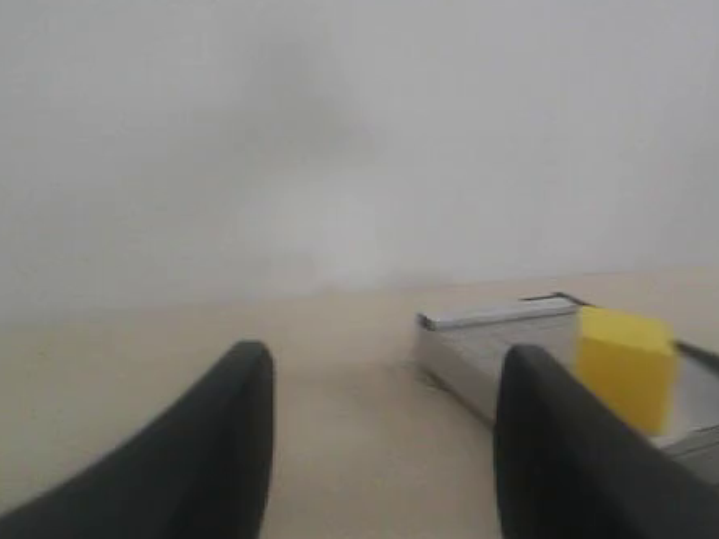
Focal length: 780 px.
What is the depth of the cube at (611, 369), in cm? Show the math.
Real size ≈ 6.5 cm
Opposite edges: (575, 364), (675, 378)
Size in pixels = √((675 − 575)² + (378 − 364)²) = 101 px
Depth = focal length × real size ÷ size in pixels = 780 × 6.5 ÷ 101 = 50.2 cm
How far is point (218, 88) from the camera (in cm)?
65.5
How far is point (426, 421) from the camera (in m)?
0.583
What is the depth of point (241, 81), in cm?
66.2
